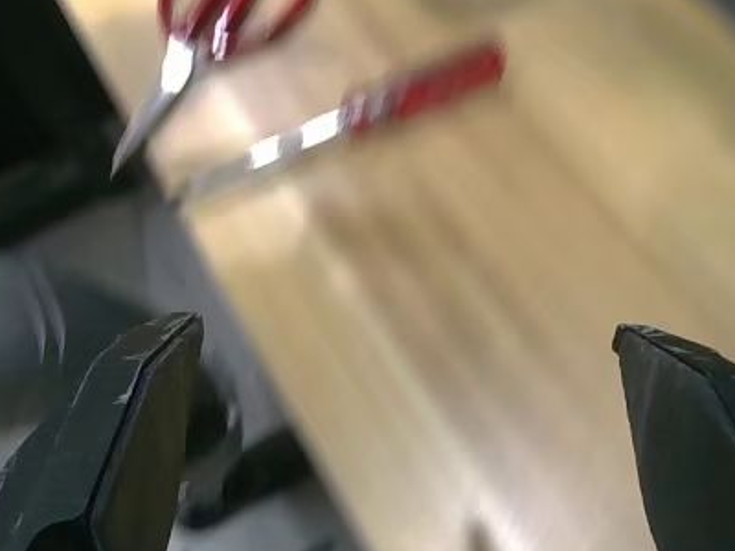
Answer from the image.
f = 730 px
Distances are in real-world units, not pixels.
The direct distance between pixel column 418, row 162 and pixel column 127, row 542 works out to 286 millimeters.
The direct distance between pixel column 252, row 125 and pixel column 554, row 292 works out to 170 millimeters.
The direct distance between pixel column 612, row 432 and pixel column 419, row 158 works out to 153 millimeters.
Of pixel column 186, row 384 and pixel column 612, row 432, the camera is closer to pixel column 186, row 384.
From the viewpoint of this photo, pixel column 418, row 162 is 353 millimeters away.
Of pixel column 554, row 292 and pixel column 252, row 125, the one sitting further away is pixel column 252, row 125.
